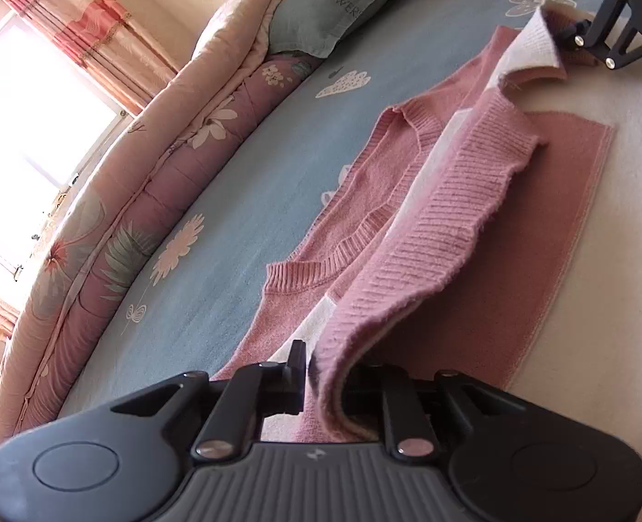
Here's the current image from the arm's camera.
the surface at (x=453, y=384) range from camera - 0.088 m.
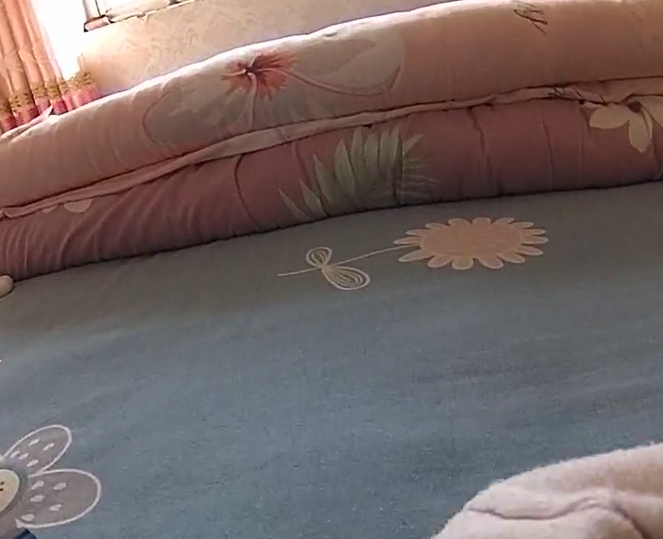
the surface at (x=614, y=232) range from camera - 0.612 m.
